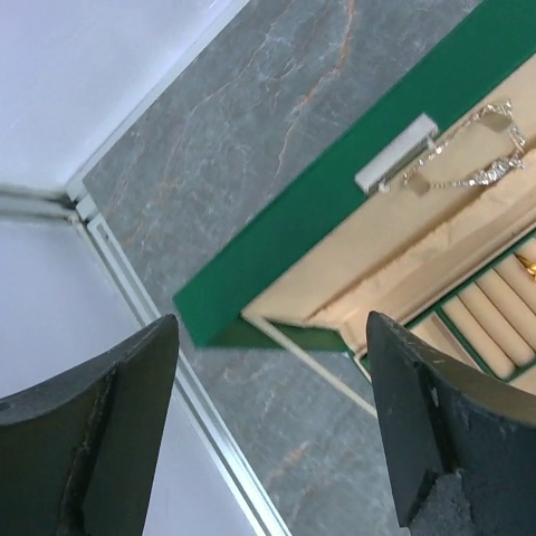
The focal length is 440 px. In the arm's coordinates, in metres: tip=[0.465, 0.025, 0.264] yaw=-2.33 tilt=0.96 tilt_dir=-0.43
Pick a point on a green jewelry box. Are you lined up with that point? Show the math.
Green jewelry box: at (294, 284)
Where the gripper would land if lowered vertically: (373, 299)
Gap right in the image: about -0.025 m
Gap up in the image: about 0.012 m
Image right, in the arm's axes = (cos(yaw), sin(yaw)) = (cos(-2.33), sin(-2.33)) = (-0.688, -0.725)
Image up, in the arm's axes = (-sin(yaw), cos(yaw)) = (0.725, -0.688)
Move = gap right * image right + gap up * image up = -0.025 * (-0.688, -0.725) + 0.012 * (0.725, -0.688) = (0.026, 0.010) m
Target = tip + move = (0.465, 0.025) + (0.026, 0.010) = (0.491, 0.035) m
Distance to move = sqrt(0.026^2 + 0.010^2) = 0.028 m
Lined up (within 0.02 m)? 0.028 >= 0.02, so no
